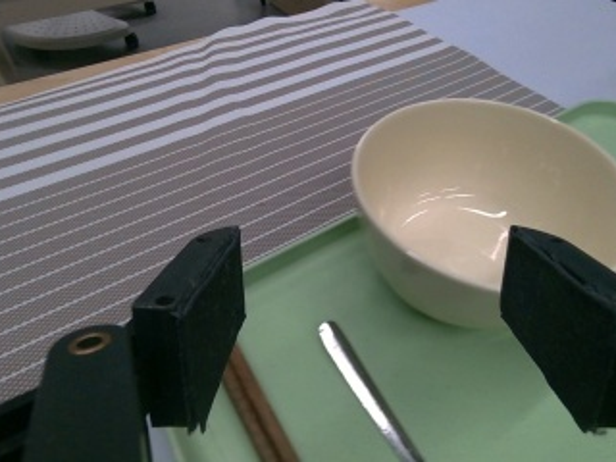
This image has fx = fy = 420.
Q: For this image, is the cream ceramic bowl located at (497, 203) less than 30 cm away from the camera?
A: yes
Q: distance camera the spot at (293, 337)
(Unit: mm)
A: roughly 199 mm
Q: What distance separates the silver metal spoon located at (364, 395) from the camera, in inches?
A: roughly 7.1 in
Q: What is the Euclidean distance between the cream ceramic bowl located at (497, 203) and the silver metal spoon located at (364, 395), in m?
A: roughly 0.132 m
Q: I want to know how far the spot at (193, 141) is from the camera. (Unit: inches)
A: roughly 12.0 in
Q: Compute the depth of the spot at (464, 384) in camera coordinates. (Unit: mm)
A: roughly 182 mm
